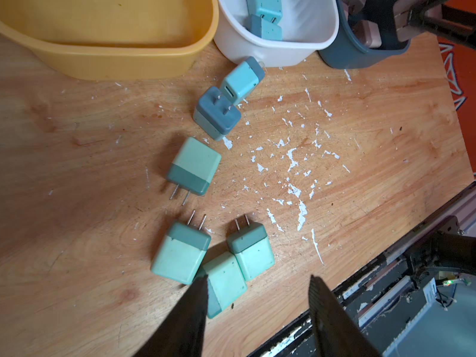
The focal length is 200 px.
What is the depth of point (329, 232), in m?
0.298
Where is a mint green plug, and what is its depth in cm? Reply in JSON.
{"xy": [226, 283], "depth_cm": 19.9}
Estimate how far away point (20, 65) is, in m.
0.171
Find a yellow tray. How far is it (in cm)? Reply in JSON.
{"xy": [95, 39], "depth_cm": 19.4}
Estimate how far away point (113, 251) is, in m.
0.185
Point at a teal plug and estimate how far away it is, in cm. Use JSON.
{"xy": [250, 246], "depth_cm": 21.4}
